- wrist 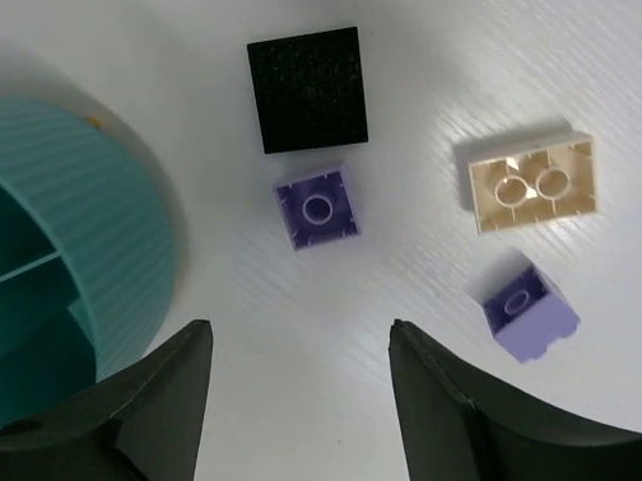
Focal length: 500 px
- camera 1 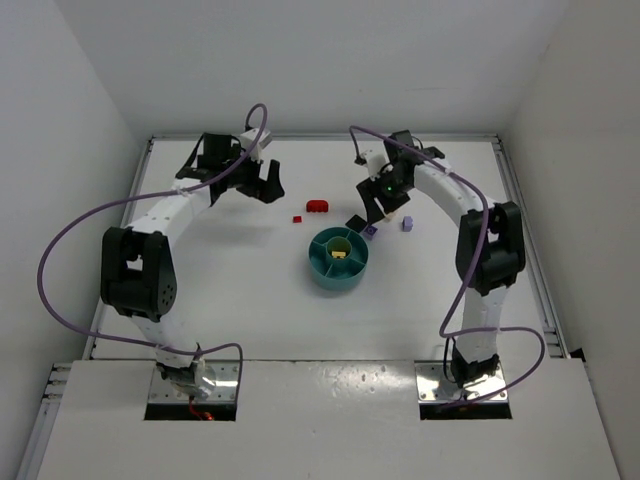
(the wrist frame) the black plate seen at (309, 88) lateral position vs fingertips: 0.4 centimetres right
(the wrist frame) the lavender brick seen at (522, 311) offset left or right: 9.6 centimetres right
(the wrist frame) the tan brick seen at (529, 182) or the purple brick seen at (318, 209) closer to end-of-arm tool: The purple brick
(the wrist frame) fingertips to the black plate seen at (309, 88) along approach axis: 11.6 centimetres
